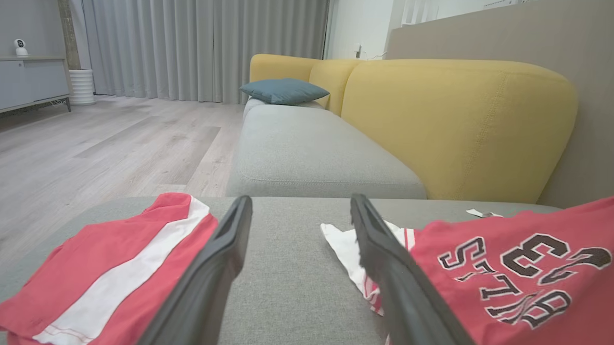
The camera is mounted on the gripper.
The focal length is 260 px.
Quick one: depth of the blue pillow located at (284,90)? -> In camera coordinates, the blue pillow located at (284,90) has a depth of 168.6cm.
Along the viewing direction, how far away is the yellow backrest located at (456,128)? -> The z-distance from the camera to the yellow backrest located at (456,128) is 69.5cm.
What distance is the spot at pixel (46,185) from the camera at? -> Measured from the camera, the spot at pixel (46,185) is 109.2cm away.
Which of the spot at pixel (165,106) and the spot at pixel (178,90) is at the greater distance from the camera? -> Of the spot at pixel (165,106) and the spot at pixel (178,90), the one farther from the camera is the spot at pixel (178,90).
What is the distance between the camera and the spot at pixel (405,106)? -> The distance between the lens and the spot at pixel (405,106) is 95.3cm.
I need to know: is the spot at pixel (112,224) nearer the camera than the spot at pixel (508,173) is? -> Yep.
